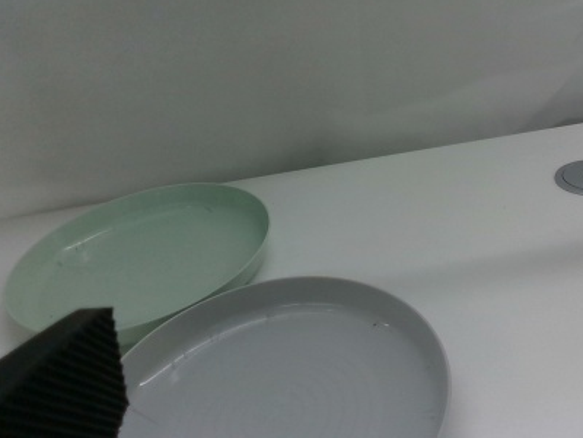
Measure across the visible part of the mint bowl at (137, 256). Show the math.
True size ≈ 18.8 cm
Edges: (24, 328), (254, 197)
Apparent size = √((254 − 24)² + (328 − 197)²) = 265 px
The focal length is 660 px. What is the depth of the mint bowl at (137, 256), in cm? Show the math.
Distance from the camera = focal length × true size ÷ apparent size = 660 × 18.8 ÷ 265 = 46.8 cm
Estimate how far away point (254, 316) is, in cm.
40.8
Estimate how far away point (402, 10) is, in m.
0.579
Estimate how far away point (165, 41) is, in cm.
55.5
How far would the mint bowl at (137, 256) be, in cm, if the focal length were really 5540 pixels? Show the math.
Distance from the camera = focal length × true size ÷ apparent size = 5540 × 18.8 ÷ 265 = 393.0 cm
